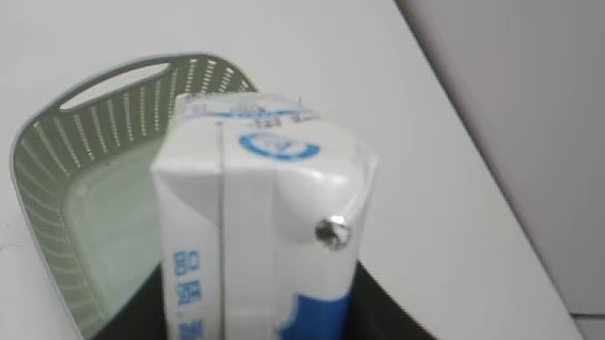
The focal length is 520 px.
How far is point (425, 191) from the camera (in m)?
0.415
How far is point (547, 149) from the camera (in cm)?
39.7
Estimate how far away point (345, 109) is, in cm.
41.7
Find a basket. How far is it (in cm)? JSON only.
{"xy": [72, 218], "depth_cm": 34.5}
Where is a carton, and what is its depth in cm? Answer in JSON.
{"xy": [261, 272], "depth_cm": 8.5}
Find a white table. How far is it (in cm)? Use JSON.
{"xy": [50, 36], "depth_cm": 37.2}
